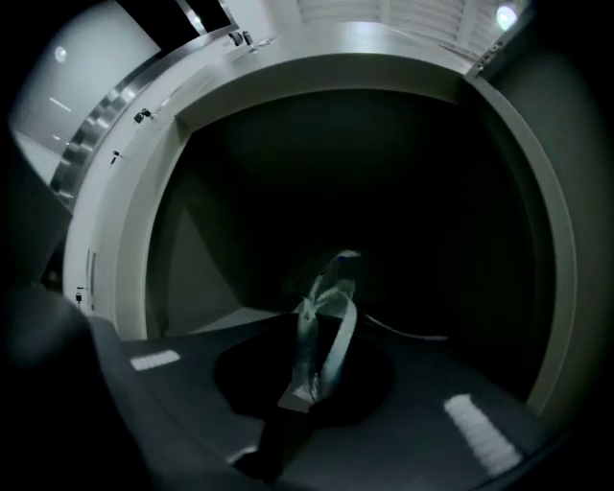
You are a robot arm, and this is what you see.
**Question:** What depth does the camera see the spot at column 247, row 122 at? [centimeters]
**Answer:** 9.7

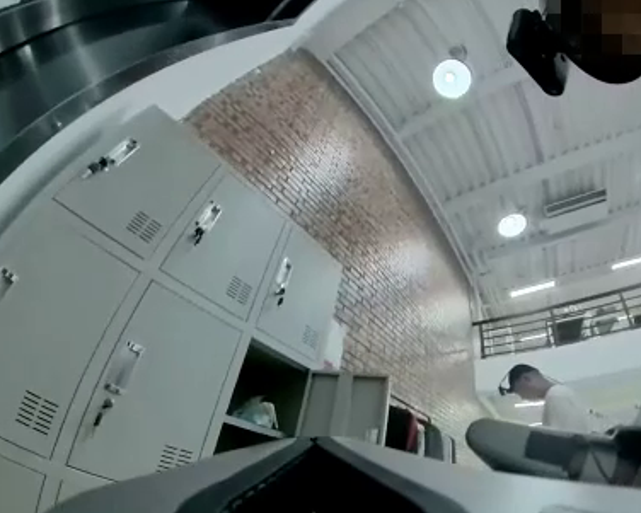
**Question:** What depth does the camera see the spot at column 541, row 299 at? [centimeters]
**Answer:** 462.1

